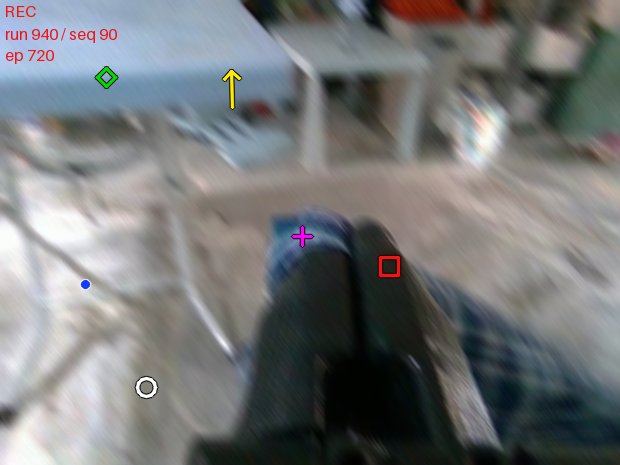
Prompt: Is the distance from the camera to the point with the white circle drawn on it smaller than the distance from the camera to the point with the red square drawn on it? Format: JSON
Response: {"result": false}

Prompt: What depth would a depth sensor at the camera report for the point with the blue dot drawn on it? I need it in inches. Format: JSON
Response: {"result_in": 44.4}

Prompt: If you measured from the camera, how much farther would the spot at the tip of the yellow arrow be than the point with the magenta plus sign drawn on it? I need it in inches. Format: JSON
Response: {"result_in": 13.9}

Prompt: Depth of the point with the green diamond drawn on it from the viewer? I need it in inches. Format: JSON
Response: {"result_in": 16.3}

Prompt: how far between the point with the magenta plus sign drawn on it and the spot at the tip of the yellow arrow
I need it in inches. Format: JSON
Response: {"result_in": 15.9}

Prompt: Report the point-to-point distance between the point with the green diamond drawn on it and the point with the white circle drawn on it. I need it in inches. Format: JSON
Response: {"result_in": 28.5}

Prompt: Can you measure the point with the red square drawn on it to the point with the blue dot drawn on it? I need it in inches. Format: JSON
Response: {"result_in": 49.3}

